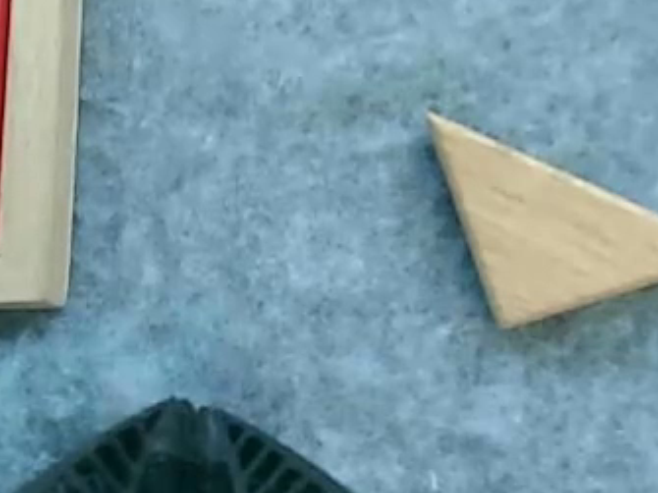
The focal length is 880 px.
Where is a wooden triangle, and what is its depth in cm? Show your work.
Location: (562, 236)
Edge pixels: (521, 325), (585, 181)
Apparent size = √((585 - 521)² + (325 - 181)²) = 158 px
True size ≈ 2.2 cm
Distance = focal length × true size / apparent size = 880 × 2.2 / 158 = 12.3 cm
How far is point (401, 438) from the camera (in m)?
0.134
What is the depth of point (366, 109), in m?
0.142
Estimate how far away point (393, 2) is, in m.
0.144
